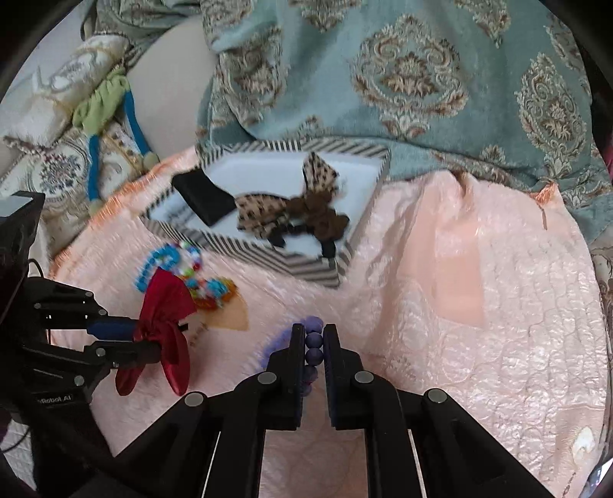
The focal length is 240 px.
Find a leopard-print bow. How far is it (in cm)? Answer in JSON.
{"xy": [263, 213], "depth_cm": 23.6}
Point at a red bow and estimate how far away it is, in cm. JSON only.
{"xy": [167, 303], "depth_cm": 14.3}
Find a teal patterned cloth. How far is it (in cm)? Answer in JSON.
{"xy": [284, 73], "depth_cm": 32.3}
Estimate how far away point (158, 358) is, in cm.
13.4
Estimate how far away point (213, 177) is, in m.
0.392
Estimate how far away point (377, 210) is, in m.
0.260
